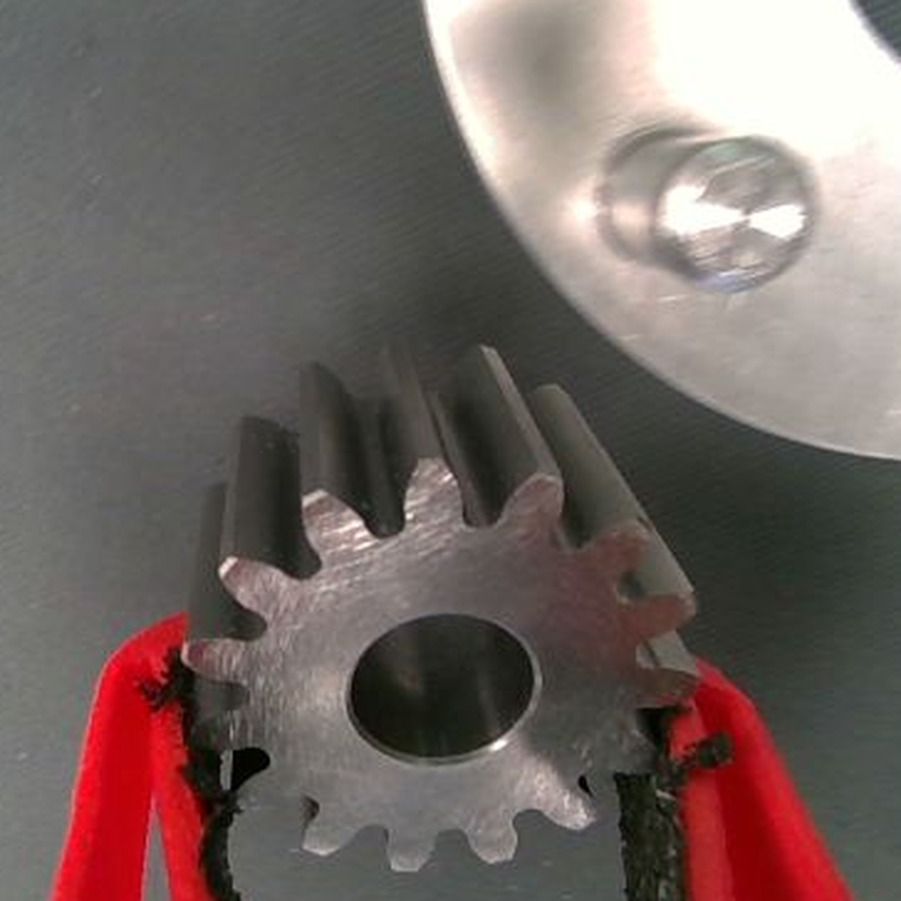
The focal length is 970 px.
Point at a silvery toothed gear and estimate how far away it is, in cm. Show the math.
Position in the image: (439, 605)
Opposite edges: (189, 635), (686, 581)
Apparent size = √((686 - 189)² + (635 - 581)²) = 500 px
Real size ≈ 3.9 cm
Depth = focal length × real size / apparent size = 970 × 3.9 / 500 = 7.6 cm
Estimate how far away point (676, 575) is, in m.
0.076
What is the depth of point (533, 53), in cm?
10.6
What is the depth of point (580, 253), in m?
0.112
